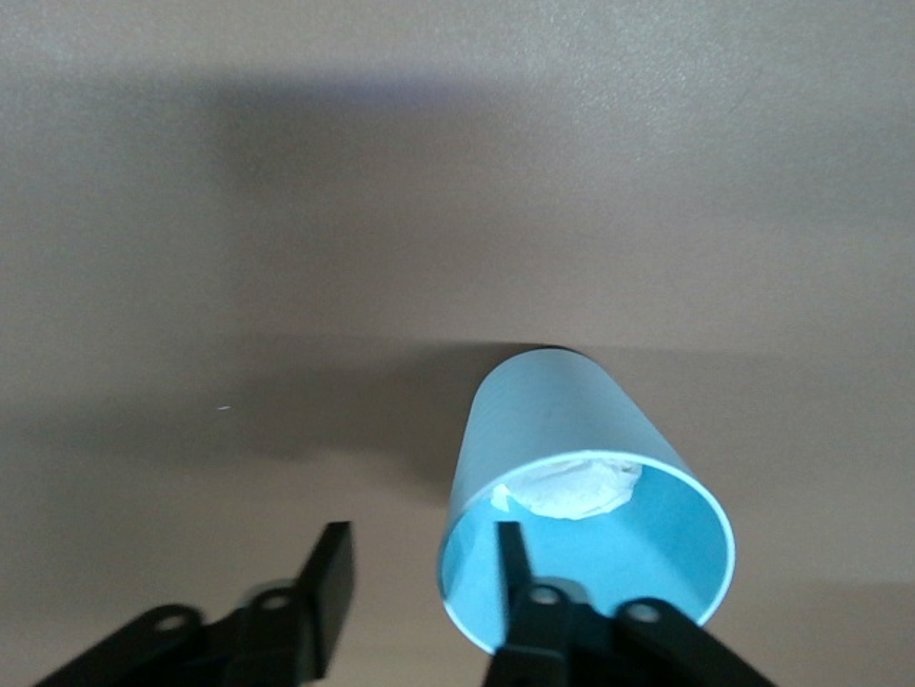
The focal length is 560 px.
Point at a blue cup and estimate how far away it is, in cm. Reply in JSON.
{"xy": [548, 407], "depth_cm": 15.5}
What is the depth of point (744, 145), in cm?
17.2
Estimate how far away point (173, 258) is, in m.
0.191
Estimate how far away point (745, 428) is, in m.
0.215
